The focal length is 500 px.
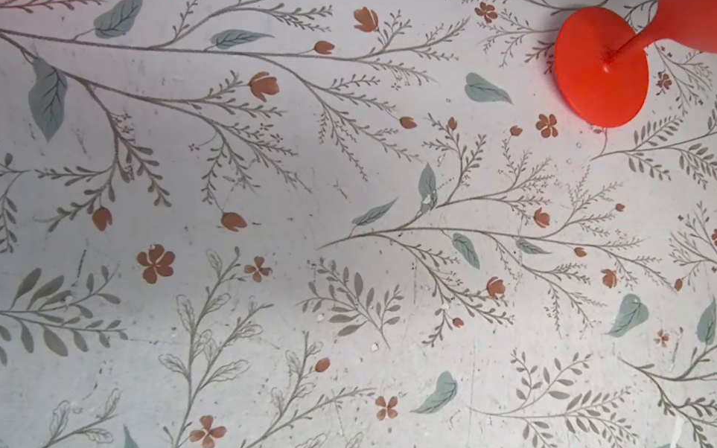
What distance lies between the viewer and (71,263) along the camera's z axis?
262 mm

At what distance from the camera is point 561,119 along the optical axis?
318mm

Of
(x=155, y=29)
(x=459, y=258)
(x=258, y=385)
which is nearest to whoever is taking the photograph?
(x=258, y=385)

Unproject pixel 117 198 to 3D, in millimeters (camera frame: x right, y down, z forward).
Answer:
(-111, -9, 274)

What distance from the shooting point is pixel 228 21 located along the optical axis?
0.310 metres

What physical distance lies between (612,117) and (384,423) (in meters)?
0.234

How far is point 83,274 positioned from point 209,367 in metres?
0.069

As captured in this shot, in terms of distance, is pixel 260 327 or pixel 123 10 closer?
pixel 260 327

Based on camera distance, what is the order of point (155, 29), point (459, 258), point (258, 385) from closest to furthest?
point (258, 385)
point (459, 258)
point (155, 29)

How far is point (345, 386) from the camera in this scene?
0.255 metres

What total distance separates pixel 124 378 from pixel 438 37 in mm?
247

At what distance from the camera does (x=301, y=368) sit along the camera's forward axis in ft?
0.840

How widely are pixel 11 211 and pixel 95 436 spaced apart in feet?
0.339

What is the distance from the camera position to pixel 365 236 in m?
0.281

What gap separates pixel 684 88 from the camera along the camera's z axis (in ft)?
1.112

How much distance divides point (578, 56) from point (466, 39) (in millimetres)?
74

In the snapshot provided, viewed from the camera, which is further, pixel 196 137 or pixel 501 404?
pixel 196 137

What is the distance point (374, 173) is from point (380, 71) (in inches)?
2.42

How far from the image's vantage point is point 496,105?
1.034ft

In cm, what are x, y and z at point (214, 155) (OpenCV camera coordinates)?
(-7.0, -3.1, 28.6)

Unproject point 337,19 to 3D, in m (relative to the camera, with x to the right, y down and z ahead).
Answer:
(-0.008, -0.111, 0.320)

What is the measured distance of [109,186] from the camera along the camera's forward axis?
0.275 meters

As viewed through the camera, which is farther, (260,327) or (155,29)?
(155,29)
